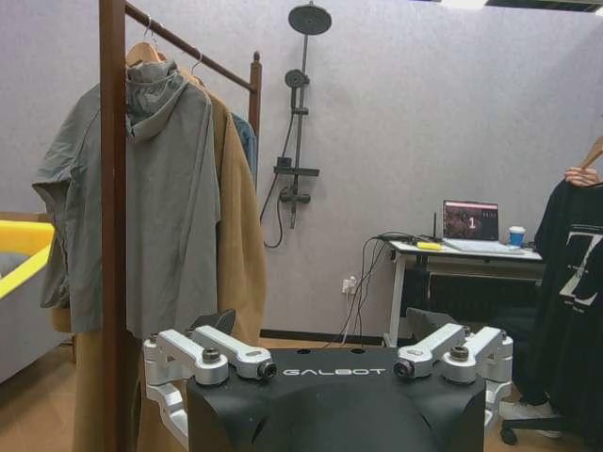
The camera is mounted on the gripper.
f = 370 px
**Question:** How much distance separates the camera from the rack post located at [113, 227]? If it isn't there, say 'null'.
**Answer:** About 0.82m

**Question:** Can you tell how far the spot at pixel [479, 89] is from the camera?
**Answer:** About 2.27m

